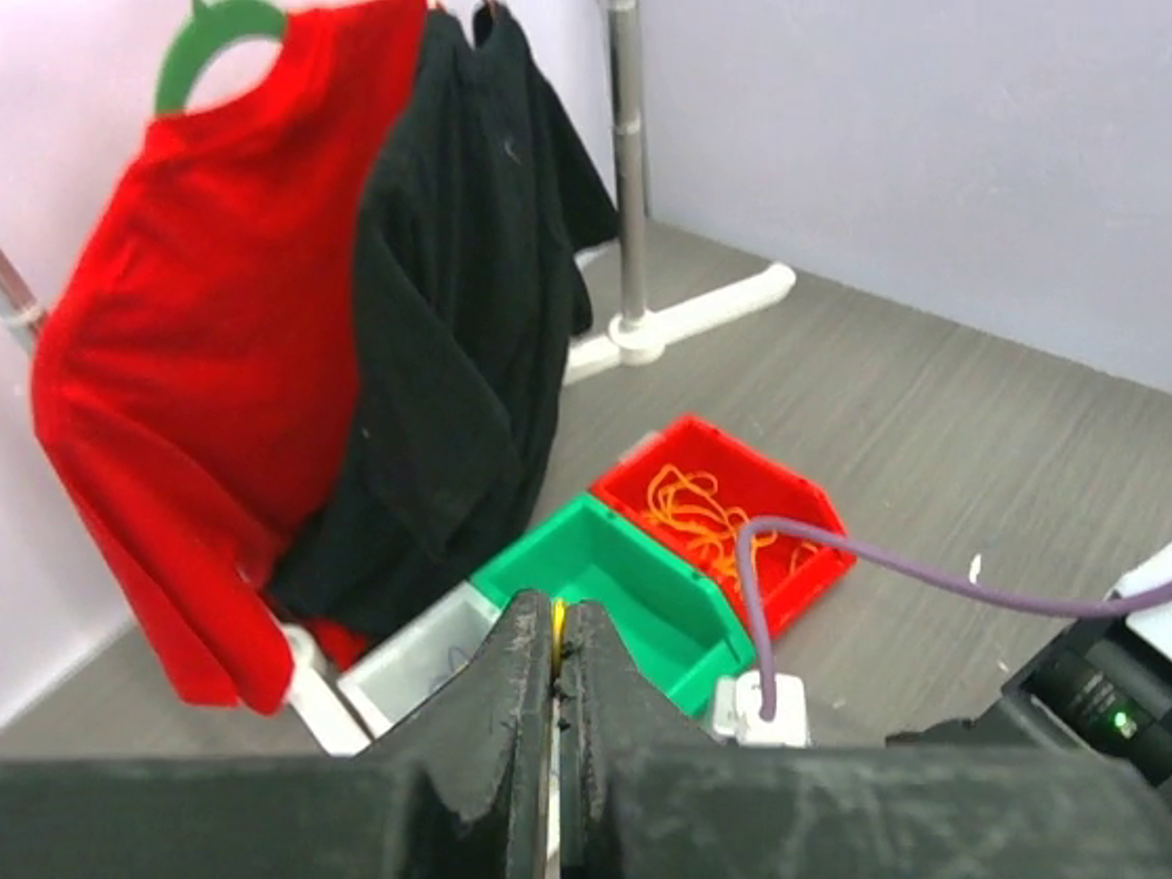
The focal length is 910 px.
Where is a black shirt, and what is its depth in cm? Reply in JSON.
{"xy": [489, 207], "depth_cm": 63.1}
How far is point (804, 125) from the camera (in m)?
0.93
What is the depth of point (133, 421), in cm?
49.7
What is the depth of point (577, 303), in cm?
83.3
